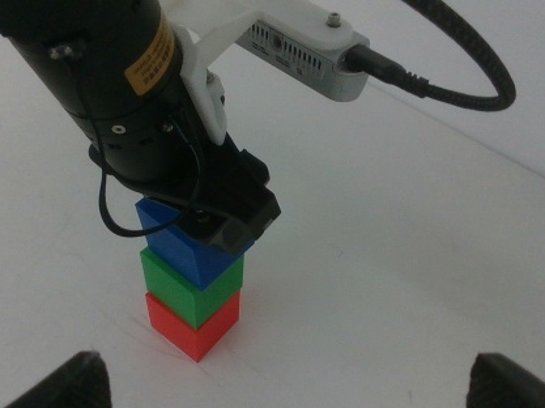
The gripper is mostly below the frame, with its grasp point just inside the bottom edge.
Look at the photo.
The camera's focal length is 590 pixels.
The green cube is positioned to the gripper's left.
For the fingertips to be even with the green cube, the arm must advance 0.246 meters.
